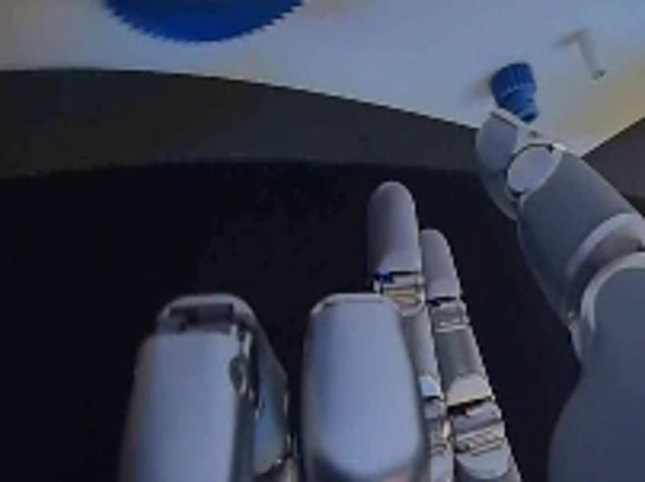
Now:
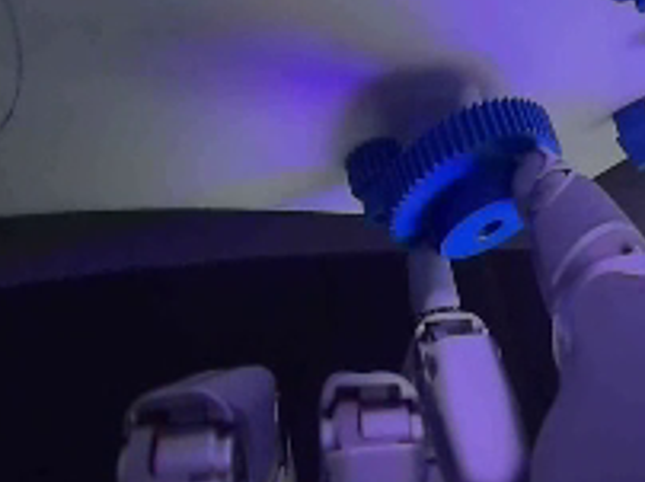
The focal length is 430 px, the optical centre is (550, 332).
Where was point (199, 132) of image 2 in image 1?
[413, 36]
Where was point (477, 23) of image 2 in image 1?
out of view
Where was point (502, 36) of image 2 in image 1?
out of view
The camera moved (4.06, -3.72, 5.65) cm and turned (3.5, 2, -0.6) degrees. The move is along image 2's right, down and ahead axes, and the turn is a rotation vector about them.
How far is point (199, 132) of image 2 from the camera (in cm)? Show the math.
In image 1: (413, 36)
Lens distortion: too large to triangulate
Depth ~ 9.0 cm
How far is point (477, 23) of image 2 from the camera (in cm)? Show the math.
In image 1: out of view, so can't triangulate
Depth ~ 11.0 cm
